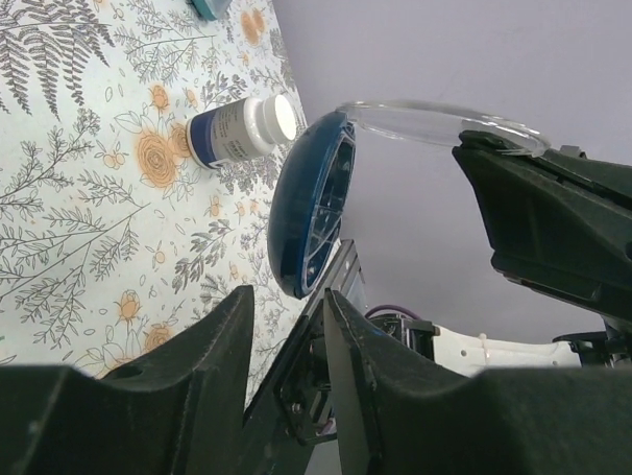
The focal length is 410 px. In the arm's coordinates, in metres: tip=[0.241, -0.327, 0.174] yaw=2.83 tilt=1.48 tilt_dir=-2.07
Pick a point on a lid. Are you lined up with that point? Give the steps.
Lid: pixel (436, 119)
Where the gripper would land if it went straight down: (20, 340)
Offset right in the image ~ -0.007 m (as if seen from straight overhead; perspective puts the point's pixel right of the landing spot)
Offset up in the image ~ 0.057 m
Image right, in the arm's axes = (cos(yaw), sin(yaw)) = (cos(2.83), sin(2.83)) = (-0.952, 0.307)
Image up, in the arm's axes = (-sin(yaw), cos(yaw)) = (-0.307, -0.952)
Move = offset right * image right + offset up * image up = -0.007 * (-0.952, 0.307) + 0.057 * (-0.307, -0.952) = (-0.011, -0.056) m
Target = tip + move = (0.241, -0.327) + (-0.011, -0.056) = (0.230, -0.383) m
Distance to move = sqrt((-0.011)**2 + (-0.056)**2) = 0.057 m
Lined up (within 0.02 m)? 0.057 >= 0.02, so no
